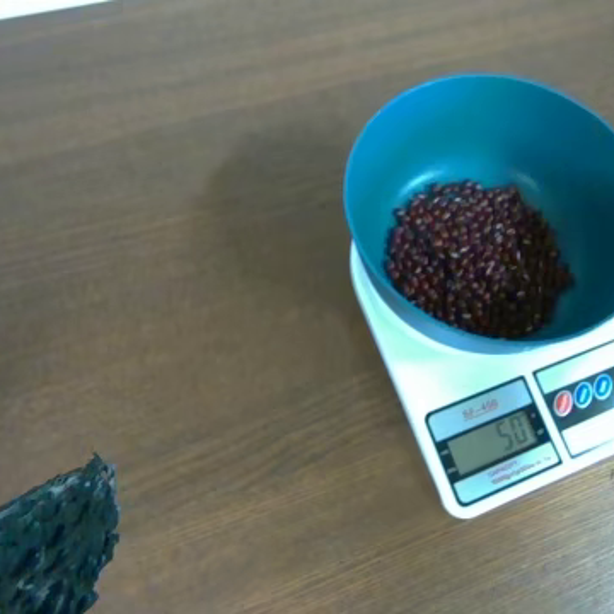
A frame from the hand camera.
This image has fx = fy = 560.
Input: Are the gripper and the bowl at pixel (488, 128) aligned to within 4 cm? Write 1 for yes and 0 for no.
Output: 0
